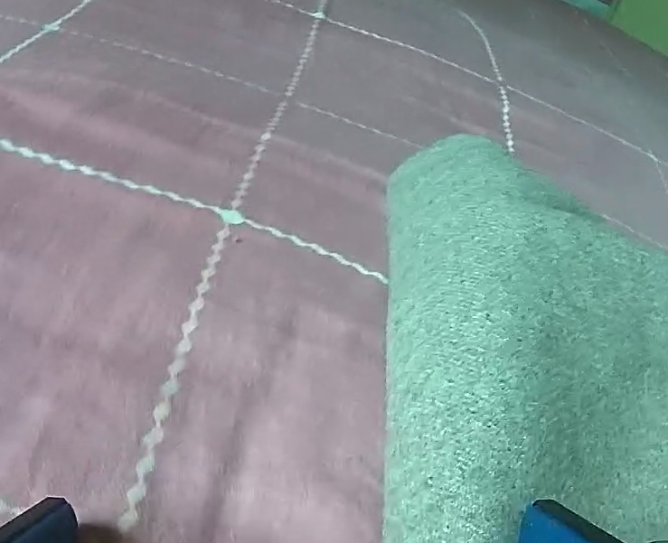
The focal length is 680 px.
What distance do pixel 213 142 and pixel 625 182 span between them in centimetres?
29.9

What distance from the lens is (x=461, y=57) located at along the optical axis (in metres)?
0.525

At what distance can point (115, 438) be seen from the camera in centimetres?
15.7

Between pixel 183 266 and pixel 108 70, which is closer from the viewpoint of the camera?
pixel 183 266

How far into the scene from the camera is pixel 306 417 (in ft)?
0.607

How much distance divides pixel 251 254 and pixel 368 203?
0.243 ft

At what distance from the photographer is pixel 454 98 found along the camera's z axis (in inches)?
17.47

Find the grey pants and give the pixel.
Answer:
[644, 369]

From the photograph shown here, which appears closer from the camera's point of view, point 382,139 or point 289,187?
point 289,187

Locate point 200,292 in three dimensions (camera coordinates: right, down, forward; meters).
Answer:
(-0.042, 0.006, 0.211)

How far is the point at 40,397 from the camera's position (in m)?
0.158

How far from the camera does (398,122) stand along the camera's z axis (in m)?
0.379

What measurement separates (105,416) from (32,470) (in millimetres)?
26

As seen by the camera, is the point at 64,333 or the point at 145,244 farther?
the point at 145,244

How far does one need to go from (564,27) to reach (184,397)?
874mm

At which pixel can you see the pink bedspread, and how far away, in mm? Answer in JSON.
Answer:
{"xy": [29, 225], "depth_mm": 208}

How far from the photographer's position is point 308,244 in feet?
0.829

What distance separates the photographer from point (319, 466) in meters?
0.173

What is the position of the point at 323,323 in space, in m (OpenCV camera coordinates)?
(-0.003, 0.017, 0.219)
